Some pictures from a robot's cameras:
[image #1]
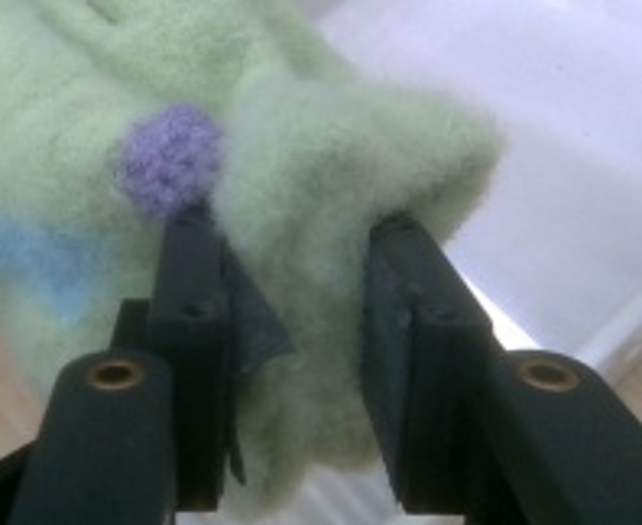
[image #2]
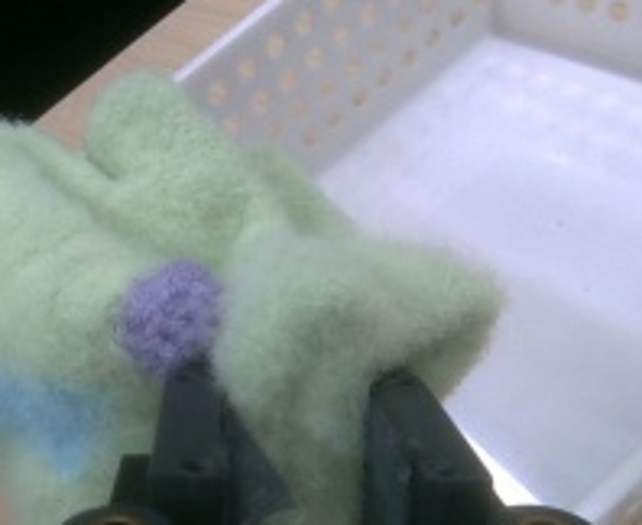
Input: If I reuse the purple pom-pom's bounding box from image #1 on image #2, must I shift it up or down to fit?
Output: down
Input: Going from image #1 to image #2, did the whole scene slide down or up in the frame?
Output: down
